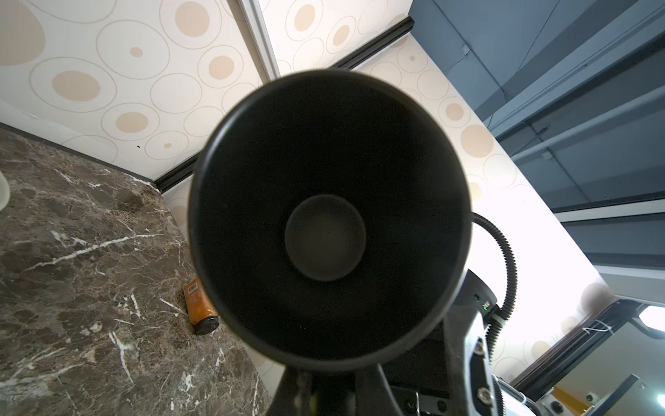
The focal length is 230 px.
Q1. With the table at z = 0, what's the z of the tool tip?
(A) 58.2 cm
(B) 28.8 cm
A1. B

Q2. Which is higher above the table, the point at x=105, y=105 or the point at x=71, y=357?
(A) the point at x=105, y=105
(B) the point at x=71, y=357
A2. A

